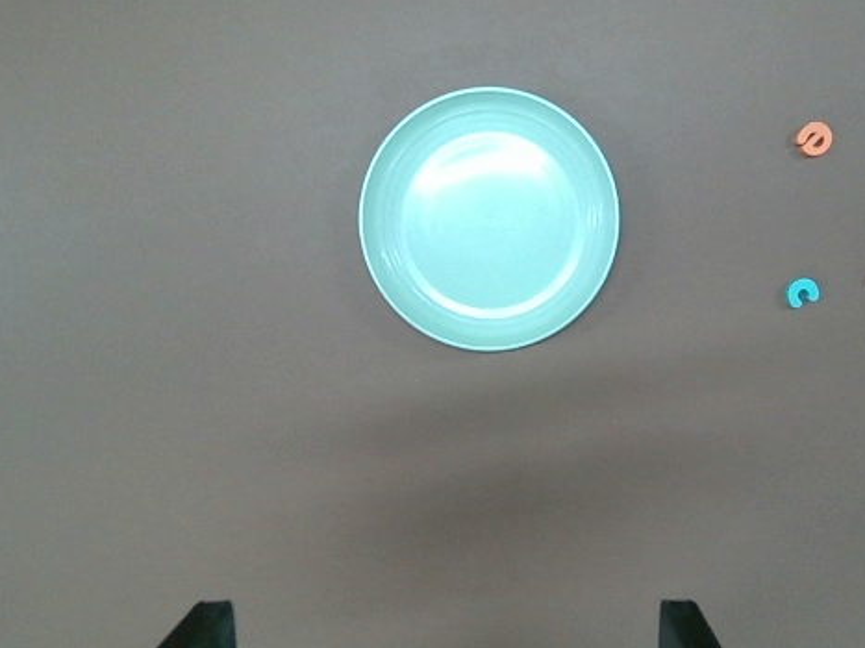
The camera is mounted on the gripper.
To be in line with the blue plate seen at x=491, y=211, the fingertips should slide 0.007 m to the right.
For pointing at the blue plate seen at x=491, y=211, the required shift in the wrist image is up.
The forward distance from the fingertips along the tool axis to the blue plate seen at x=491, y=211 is 0.412 m.
